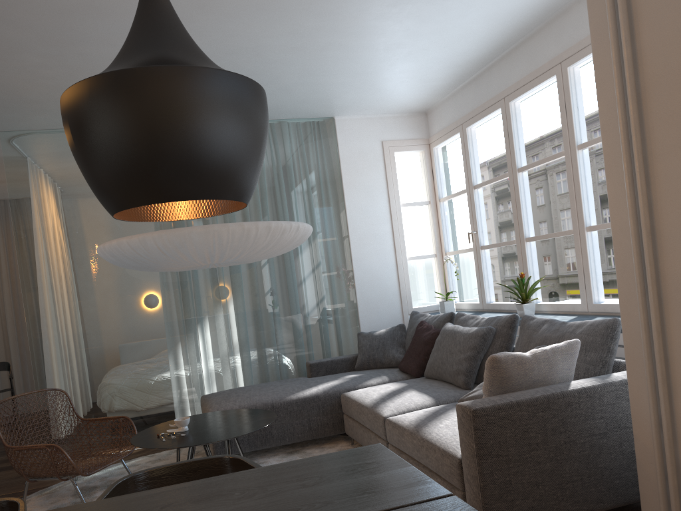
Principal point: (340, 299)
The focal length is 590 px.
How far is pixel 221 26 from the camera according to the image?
3.44m

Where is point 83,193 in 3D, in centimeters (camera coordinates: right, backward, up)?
(-218, -499, 90)

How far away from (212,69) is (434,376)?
342 cm

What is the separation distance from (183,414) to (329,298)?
5.54 feet

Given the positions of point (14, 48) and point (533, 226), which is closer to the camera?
point (14, 48)

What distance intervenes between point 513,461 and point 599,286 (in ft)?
110

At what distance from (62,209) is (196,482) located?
12.9 feet

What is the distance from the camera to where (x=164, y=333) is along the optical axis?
203 inches

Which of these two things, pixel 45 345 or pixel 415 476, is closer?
pixel 415 476

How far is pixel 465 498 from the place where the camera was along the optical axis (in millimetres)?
2552

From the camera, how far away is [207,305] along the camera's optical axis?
17.3 feet

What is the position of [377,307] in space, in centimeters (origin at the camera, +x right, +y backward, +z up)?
(36, -570, -8)

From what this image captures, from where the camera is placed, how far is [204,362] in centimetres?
525

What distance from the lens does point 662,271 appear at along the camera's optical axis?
6.83 feet

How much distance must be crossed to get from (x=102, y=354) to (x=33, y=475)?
141 centimetres

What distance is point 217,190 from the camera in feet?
3.68

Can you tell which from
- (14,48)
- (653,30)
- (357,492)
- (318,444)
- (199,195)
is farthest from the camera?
(318,444)

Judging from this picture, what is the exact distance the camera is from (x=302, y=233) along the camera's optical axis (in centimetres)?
393

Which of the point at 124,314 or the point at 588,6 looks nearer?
the point at 588,6

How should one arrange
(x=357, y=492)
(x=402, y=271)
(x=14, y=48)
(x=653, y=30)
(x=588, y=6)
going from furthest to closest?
1. (x=402, y=271)
2. (x=14, y=48)
3. (x=588, y=6)
4. (x=653, y=30)
5. (x=357, y=492)

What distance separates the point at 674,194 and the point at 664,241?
167 mm

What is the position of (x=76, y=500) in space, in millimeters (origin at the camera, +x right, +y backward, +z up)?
(-1740, -3880, -1321)

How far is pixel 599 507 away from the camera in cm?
254
